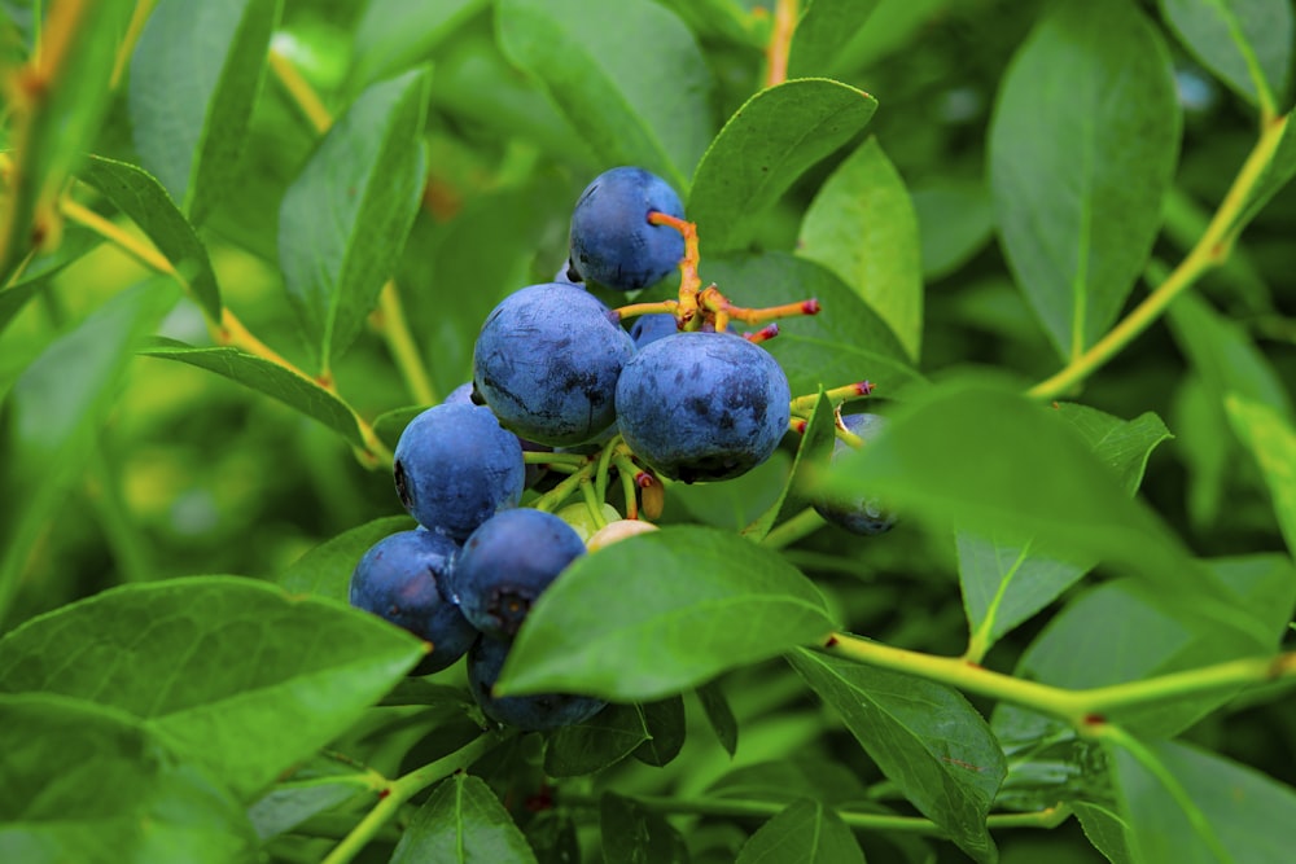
**teleop here, will the cluster of blueberries at pixel (x=560, y=408) fit between the pads at 0.08 m open?**
Yes

**To pick up the blueberry at pixel (x=703, y=406), how wide is it across?**
Around 0.017 m

**Measure the green leaf at pixel (x=661, y=617) to the cluster of blueberries at pixel (x=560, y=408), straight line.**
Around 0.034 m

